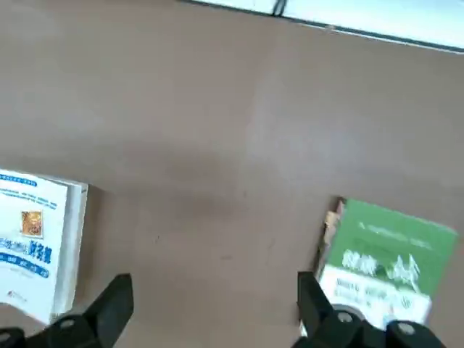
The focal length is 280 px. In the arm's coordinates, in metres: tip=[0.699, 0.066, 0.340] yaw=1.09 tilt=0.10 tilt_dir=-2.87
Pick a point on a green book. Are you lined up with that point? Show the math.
Green book: pixel (387, 257)
Going straight down, the gripper lands at: (242, 198)
Offset right in the picture ≈ 0.231 m
Offset up in the picture ≈ -0.090 m
Picture right, in the arm's axes = (cos(yaw), sin(yaw)) = (cos(1.09), sin(1.09)) = (0.462, 0.887)
Picture up, in the arm's axes = (-sin(yaw), cos(yaw)) = (-0.887, 0.462)
Move = offset right · picture right + offset up · picture up = 0.231 · (0.462, 0.887) + (-0.090) · (-0.887, 0.462) = (0.187, 0.163) m
New position = tip + move = (0.699, 0.066) + (0.187, 0.163) = (0.886, 0.229) m
Length of the move = √(0.187² + 0.163²) = 0.248 m
Lined up (within 0.02 m)? 0.248 ≥ 0.02, so no
